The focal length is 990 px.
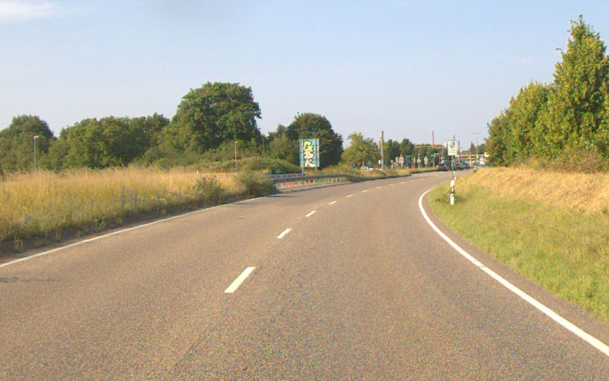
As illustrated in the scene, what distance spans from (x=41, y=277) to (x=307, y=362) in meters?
6.60

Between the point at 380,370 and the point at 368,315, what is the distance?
8.81ft

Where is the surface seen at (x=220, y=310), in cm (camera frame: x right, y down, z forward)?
(-87, 119, 1041)

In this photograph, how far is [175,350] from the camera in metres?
8.25

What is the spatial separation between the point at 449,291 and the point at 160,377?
5.65m

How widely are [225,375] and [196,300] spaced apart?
12.8 ft

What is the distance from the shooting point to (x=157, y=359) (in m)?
7.89

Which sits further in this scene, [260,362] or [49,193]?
[49,193]

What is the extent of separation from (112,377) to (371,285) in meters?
6.06

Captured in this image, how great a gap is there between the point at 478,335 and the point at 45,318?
421 cm

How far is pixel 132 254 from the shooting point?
16734 mm

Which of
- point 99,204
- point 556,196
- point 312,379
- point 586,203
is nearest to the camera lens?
point 312,379

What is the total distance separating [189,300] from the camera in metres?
11.1

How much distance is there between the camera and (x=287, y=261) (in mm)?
15857

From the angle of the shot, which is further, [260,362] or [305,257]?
[305,257]

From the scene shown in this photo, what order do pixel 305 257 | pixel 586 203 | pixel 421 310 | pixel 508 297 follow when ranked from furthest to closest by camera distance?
1. pixel 586 203
2. pixel 305 257
3. pixel 508 297
4. pixel 421 310

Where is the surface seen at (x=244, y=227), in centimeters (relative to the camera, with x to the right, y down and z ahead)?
(-145, 86, 2400)

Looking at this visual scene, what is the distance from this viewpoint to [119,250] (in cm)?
1734

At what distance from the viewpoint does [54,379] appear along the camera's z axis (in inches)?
281

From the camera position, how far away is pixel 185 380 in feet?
23.3

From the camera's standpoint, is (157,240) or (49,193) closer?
(157,240)

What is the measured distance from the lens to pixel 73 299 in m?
11.2

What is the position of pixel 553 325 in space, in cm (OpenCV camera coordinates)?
(241, 125, 951)
